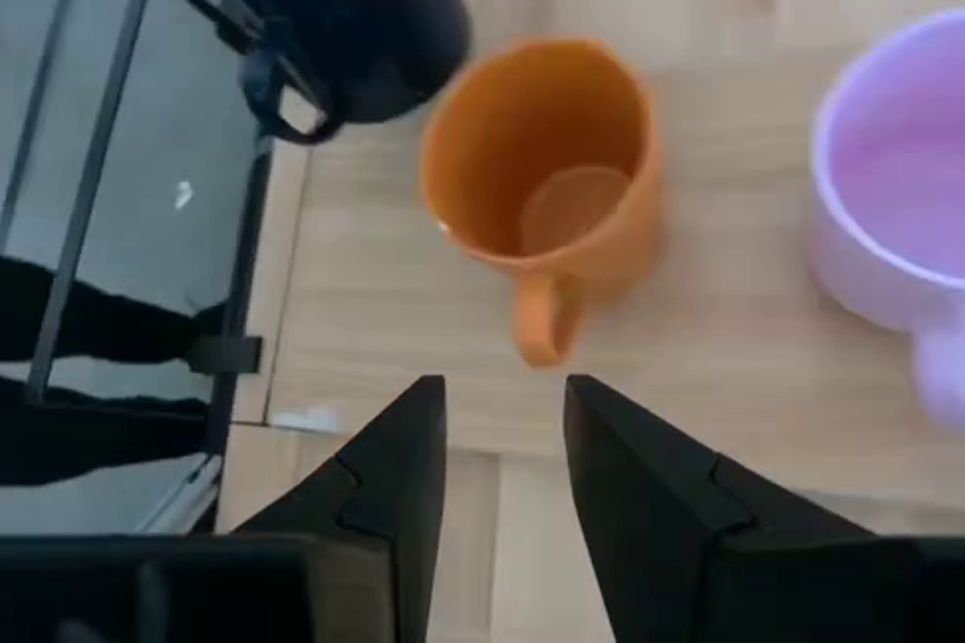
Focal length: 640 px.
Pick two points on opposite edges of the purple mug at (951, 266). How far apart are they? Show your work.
Physical span ~ 12.1 cm
Opposite edges: (951, 10), (951, 419)
Span in pixels = 419 - 10 = 409 px
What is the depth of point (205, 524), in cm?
40.5
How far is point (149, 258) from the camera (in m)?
1.633
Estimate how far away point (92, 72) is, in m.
2.017
